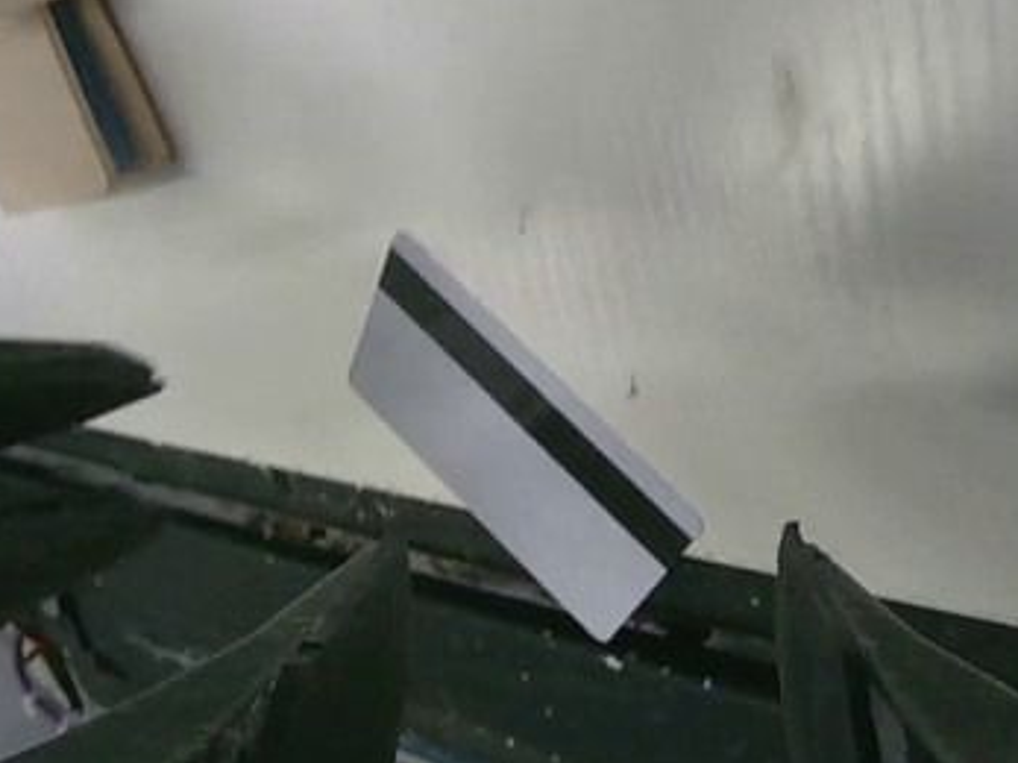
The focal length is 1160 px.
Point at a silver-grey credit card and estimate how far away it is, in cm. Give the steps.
Location: (517, 444)
Opposite edges: (373, 304), (653, 584)
Size in pixels = √((653 − 373)² + (584 − 304)²) = 396 px
Real size ≈ 8.4 cm
Depth = focal length × real size ÷ size in pixels = 1160 × 8.4 ÷ 396 = 24.6 cm
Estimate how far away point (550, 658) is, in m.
0.276
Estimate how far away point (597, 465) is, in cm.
22.8
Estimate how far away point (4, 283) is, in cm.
36.6
